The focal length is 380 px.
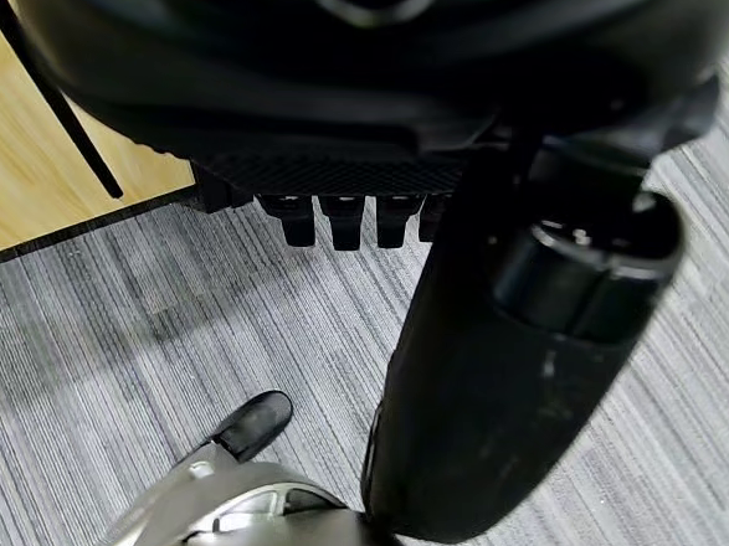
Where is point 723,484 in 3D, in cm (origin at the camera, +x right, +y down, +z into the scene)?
(66.2, 38.9, 64.8)

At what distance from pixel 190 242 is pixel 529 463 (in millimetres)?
656

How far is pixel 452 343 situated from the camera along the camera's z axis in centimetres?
5.5

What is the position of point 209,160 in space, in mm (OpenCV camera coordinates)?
(-28, -20, 69)

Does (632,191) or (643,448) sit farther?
(643,448)

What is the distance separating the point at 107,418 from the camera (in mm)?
534

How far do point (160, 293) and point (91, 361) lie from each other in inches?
5.29

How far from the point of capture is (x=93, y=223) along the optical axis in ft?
2.007

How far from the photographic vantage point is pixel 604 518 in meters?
0.590

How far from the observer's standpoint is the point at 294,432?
0.558 m

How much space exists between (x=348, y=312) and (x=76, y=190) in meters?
0.406

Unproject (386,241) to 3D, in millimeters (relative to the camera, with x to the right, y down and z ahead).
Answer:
(9, -12, 152)

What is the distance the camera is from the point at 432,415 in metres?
0.060

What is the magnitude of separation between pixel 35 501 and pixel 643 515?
931 mm

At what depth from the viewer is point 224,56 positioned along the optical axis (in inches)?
1.87

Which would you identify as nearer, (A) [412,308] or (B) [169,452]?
(A) [412,308]

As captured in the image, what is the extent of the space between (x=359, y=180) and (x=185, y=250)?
61.6 centimetres

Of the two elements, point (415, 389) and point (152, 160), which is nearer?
point (415, 389)

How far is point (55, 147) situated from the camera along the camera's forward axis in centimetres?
41.8

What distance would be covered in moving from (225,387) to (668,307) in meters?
0.878

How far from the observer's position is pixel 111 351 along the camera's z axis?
1.839 ft
